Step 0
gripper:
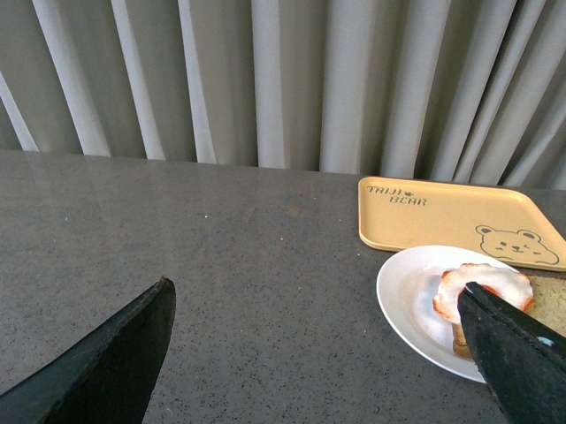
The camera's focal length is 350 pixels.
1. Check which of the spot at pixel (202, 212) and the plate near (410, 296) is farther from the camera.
The spot at pixel (202, 212), by depth.
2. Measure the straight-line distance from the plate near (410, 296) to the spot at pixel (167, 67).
That's roughly 59.7 centimetres.
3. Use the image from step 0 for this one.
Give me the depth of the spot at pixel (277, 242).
I'd estimate 52.5 centimetres.
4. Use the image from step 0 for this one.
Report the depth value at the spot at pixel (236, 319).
Somewhere near 39.9 centimetres.
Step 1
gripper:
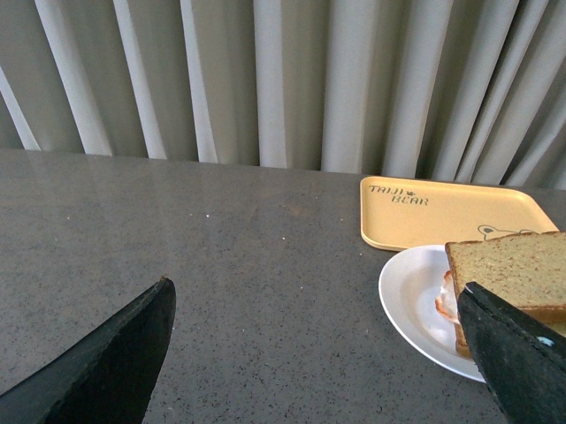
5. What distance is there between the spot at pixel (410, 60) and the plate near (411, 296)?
Around 40.7 centimetres, point to point.
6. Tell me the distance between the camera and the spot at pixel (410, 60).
It's roughly 59.6 centimetres from the lens.
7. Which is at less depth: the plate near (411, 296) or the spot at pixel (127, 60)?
The plate near (411, 296) sits closer.
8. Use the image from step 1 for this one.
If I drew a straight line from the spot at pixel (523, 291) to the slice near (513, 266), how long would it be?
Roughly 3.8 centimetres.
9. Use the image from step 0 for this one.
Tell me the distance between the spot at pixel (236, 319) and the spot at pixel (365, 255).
Straight line: 20.6 centimetres.
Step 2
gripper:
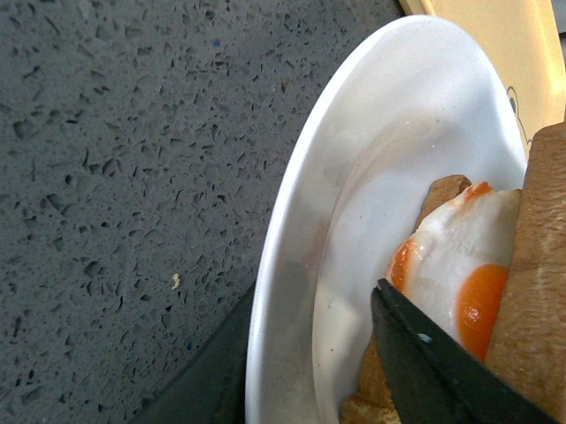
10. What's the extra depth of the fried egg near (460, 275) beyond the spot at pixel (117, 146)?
Approximately 4.3 centimetres.
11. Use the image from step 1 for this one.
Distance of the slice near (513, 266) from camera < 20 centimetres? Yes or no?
no
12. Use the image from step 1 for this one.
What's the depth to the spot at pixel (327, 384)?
I'd estimate 33.0 centimetres.
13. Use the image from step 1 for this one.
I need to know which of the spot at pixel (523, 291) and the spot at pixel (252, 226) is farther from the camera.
The spot at pixel (252, 226), I'd say.
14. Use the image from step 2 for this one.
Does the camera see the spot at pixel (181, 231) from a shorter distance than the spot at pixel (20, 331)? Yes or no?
no
